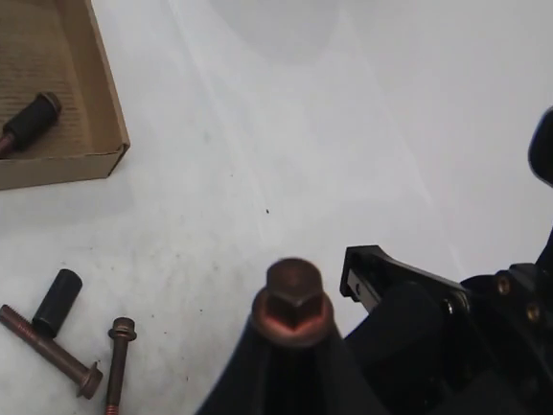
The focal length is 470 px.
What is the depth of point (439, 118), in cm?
57.8
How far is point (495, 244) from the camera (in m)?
0.548
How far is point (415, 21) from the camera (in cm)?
58.6
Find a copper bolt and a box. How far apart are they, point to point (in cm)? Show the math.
Copper bolt: pixel (291, 309), depth ~ 9.8 cm
Box: pixel (42, 45), depth ~ 36.0 cm
Gap in the image plane ~ 23.5 cm
Depth gap = 36.0 - 9.8 = 26.2 cm
Distance = sqrt(gap in the image plane**2 + depth gap**2) = sqrt(23.5**2 + 26.2**2) = 35.2 cm
